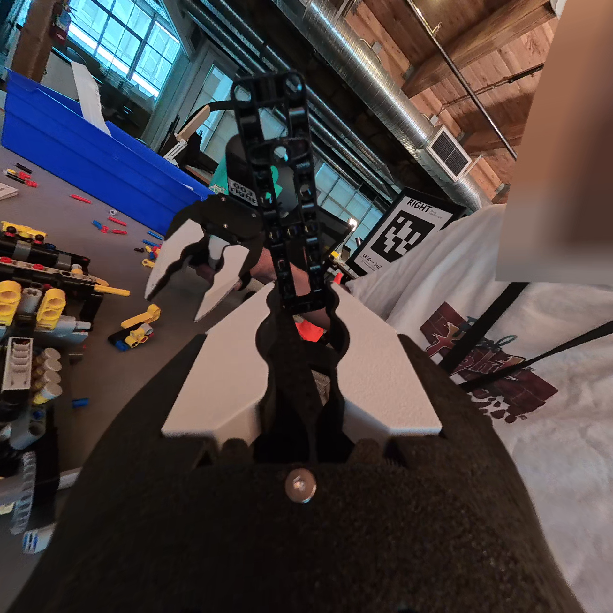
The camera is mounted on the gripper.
Input: How far does pixel (574, 354) lie from the point of view of this shot?
(1) 0.480 m
(2) 0.234 m
(3) 0.114 m
Output: (2) 0.234 m
Input: How far does pixel (511, 110) lie from the point of view of this shot?
(1) 6.376 m
(2) 12.771 m
(3) 25.580 m
(4) 3.183 m
Output: (4) 3.183 m
Input: How far does pixel (47, 261) lie from the point of view of this shot?
(1) 0.214 m
(2) 0.466 m
Output: (1) 0.214 m
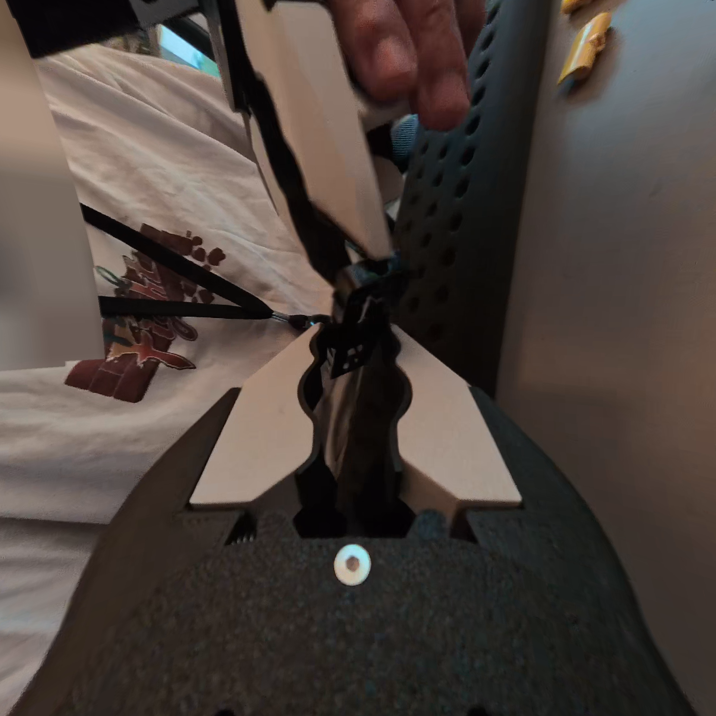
Input: How far does pixel (619, 6) lie from the point of view of this shot?
(1) 0.141 m
(2) 0.289 m
(3) 0.034 m
(4) 0.069 m
Output: (1) 0.141 m
Input: How far does pixel (66, 382) lie from the point of view of this shot?
(1) 0.359 m
(2) 0.226 m
(3) 0.569 m
Output: (2) 0.226 m
Input: How far does pixel (282, 258) lie from the point of view of this shot?
(1) 0.304 m
(2) 1.368 m
(3) 2.899 m
(4) 0.645 m
Output: (1) 0.304 m
